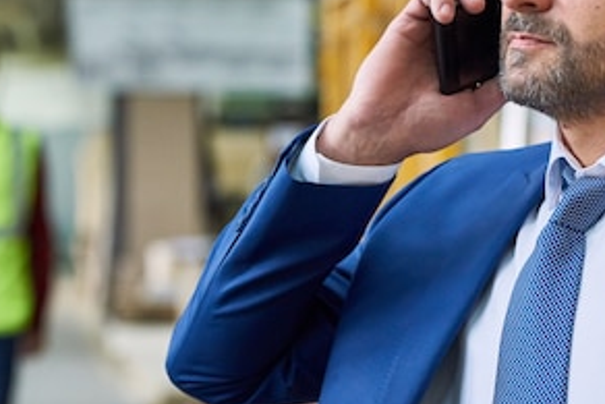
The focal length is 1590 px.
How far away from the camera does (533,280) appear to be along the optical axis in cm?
152

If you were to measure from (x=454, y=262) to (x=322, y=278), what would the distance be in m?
0.13

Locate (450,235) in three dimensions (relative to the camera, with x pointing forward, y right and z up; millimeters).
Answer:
(1647, 151, -34)

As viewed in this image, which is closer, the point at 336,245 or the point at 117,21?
the point at 336,245

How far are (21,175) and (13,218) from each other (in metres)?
0.15

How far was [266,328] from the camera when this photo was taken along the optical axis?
1.64 meters

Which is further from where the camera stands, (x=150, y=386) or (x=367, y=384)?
(x=150, y=386)

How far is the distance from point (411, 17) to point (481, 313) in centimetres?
31

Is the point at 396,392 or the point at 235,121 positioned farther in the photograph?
the point at 235,121

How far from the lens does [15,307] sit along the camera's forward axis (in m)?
5.11

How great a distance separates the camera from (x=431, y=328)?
5.23ft

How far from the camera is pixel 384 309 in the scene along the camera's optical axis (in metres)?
1.65

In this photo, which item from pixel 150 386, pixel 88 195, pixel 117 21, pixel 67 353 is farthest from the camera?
pixel 88 195

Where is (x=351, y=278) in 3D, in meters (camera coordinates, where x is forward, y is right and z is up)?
(1.74, 0.05, -0.08)

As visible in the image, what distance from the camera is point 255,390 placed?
175 cm

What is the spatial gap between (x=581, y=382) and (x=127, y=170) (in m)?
13.5

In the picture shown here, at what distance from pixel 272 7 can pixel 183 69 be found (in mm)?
810

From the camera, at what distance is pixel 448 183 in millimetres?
1708

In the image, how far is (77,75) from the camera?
37.2 feet

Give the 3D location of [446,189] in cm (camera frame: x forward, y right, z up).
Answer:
(170, 15, 1)

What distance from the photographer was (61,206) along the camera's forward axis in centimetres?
2773

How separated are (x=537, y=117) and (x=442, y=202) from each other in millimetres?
1264

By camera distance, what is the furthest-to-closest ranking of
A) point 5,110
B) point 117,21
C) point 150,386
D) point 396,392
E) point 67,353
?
point 5,110
point 67,353
point 117,21
point 150,386
point 396,392
